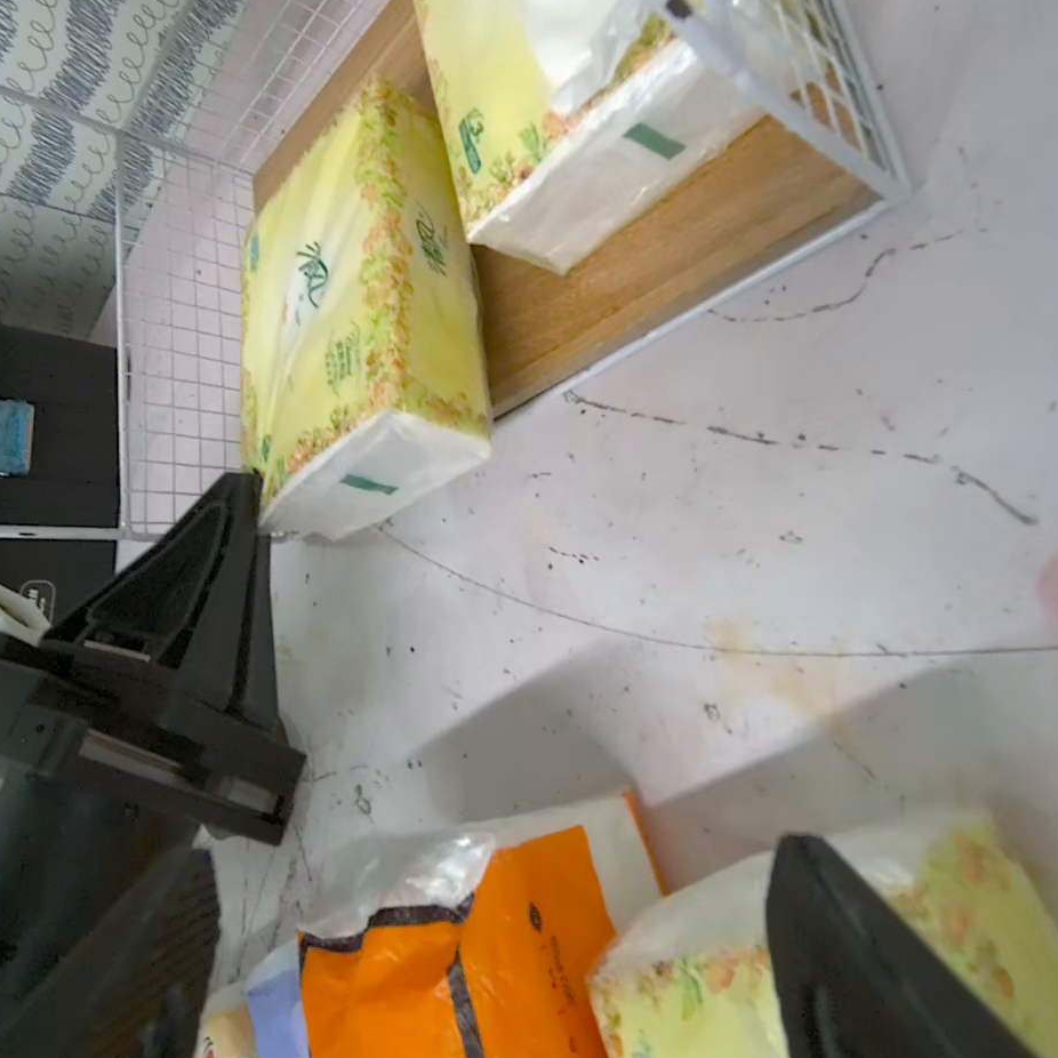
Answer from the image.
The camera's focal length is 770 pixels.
**Question:** Tell me how long the pale yellow-green pack at (362,305) is, end to end.
A: 25 centimetres
B: 14 centimetres
**Answer:** B

**Question:** Depth estimate for the pale yellow-green pack at (362,305), please.
A: 24 centimetres
B: 12 centimetres
**Answer:** A

